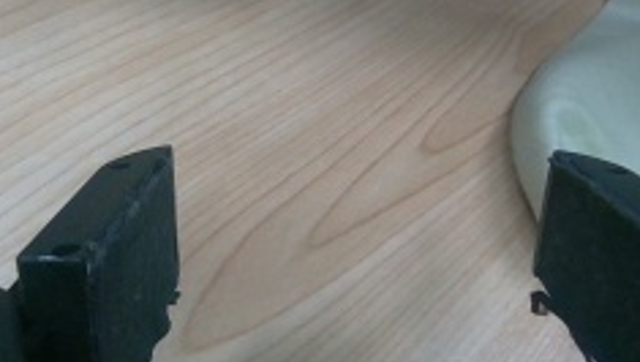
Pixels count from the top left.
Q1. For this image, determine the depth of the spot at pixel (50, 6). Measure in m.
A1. 0.18

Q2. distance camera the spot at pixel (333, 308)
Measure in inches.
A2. 5

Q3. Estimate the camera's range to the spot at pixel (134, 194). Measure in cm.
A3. 8

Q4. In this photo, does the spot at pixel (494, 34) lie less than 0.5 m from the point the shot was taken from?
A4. Yes.

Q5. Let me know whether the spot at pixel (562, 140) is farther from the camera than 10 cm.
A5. Yes.

